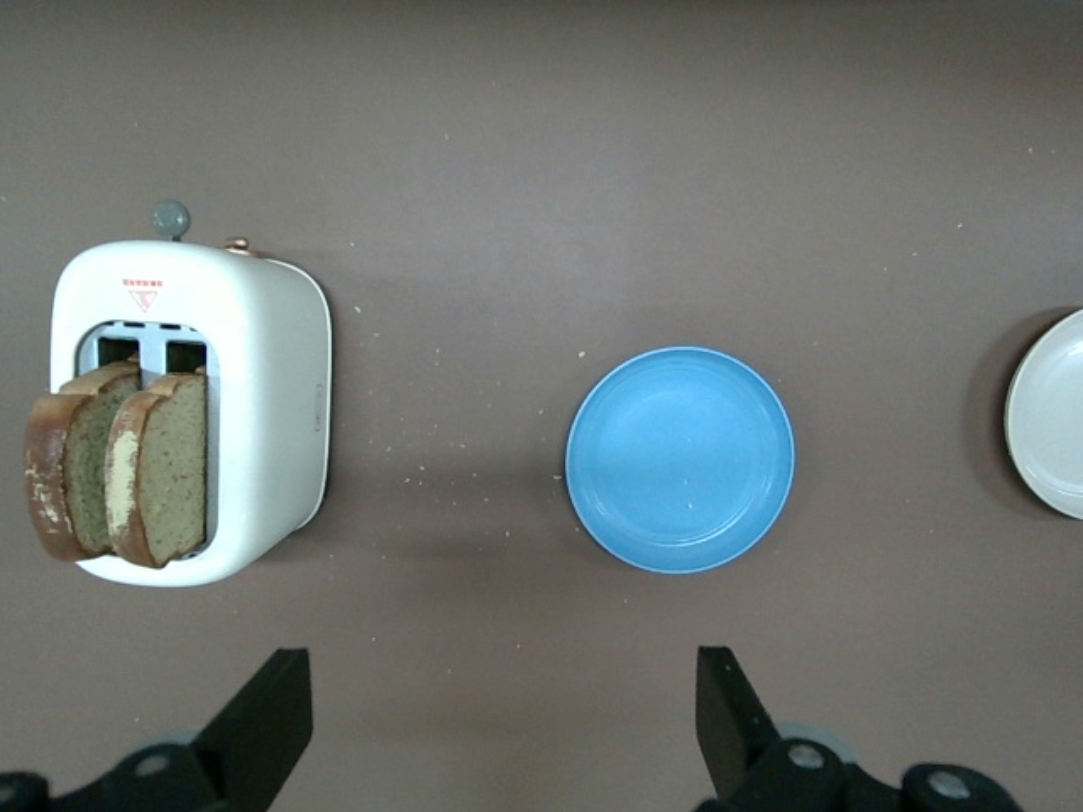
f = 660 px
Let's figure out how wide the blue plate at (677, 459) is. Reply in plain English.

The real width of the blue plate at (677, 459) is roughly 199 mm.

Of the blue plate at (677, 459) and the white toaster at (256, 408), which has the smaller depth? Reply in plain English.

Measured from the camera, the closer of the blue plate at (677, 459) and the white toaster at (256, 408) is the white toaster.

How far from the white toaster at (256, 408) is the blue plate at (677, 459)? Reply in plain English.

distance from the blue plate at (677, 459) to the white toaster at (256, 408) is roughly 345 mm

